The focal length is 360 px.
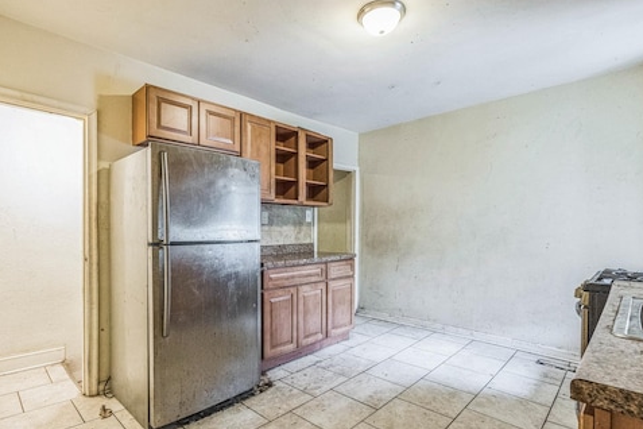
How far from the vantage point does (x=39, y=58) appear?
225 cm

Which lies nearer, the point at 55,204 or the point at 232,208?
the point at 232,208

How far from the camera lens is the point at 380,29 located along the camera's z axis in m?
2.12

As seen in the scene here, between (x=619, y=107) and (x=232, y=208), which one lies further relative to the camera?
(x=619, y=107)

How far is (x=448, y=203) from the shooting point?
13.0 feet

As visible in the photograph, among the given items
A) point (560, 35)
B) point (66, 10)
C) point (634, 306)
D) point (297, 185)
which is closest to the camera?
point (634, 306)

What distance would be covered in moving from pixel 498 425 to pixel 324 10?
2.67 metres

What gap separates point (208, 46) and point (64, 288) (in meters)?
2.48

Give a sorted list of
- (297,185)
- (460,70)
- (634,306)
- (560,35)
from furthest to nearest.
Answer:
(297,185) → (460,70) → (560,35) → (634,306)

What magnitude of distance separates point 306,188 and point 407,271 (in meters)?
1.59

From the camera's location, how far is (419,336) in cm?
380

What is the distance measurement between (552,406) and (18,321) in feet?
13.4

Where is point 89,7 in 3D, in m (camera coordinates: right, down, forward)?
(-1.33, -1.18, 2.04)

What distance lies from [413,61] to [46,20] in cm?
244

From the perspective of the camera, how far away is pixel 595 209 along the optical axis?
10.2ft

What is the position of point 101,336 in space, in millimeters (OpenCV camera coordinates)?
(-1561, 867, 2471)

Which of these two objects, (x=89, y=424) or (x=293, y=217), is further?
(x=293, y=217)

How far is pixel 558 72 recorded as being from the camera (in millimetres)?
2993

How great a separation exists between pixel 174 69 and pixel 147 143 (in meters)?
0.70

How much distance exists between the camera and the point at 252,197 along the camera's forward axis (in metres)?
2.53

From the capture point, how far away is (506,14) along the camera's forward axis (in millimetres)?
2166

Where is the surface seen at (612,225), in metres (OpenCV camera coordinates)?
(2.40, 0.10, 3.02)

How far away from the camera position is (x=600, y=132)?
10.1ft
